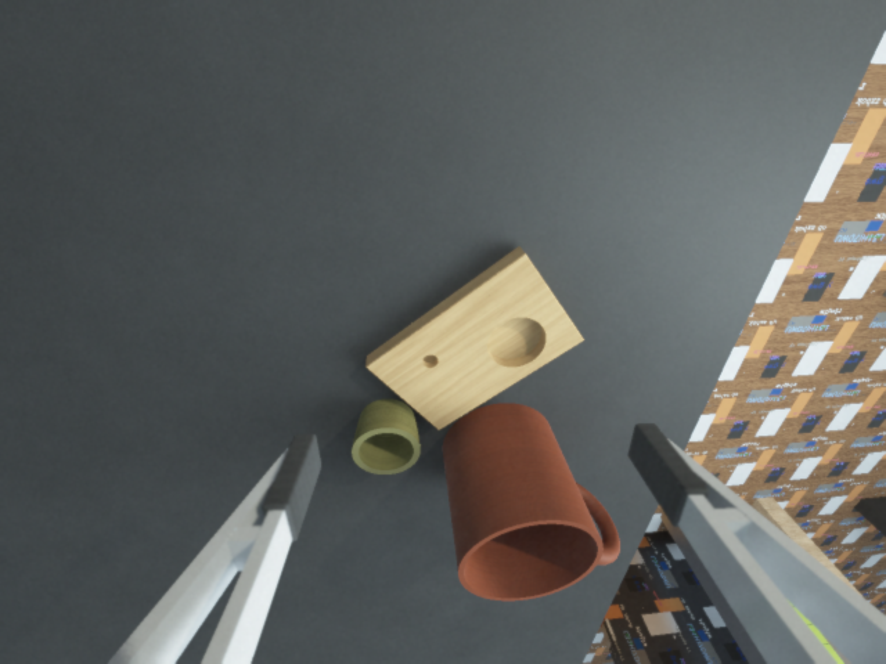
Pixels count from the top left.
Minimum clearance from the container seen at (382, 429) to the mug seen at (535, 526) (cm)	2.1
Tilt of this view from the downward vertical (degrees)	33
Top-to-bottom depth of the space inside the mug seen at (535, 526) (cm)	7.5
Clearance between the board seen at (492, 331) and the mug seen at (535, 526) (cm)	0.9
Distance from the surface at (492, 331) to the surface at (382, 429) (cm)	7.7
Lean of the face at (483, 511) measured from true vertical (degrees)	0
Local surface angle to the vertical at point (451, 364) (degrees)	90
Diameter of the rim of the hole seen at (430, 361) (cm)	0.9
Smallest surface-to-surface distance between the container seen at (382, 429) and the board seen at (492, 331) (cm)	0.5
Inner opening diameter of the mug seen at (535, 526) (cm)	6.7
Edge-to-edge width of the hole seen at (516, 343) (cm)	3.1
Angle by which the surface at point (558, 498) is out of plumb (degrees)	0
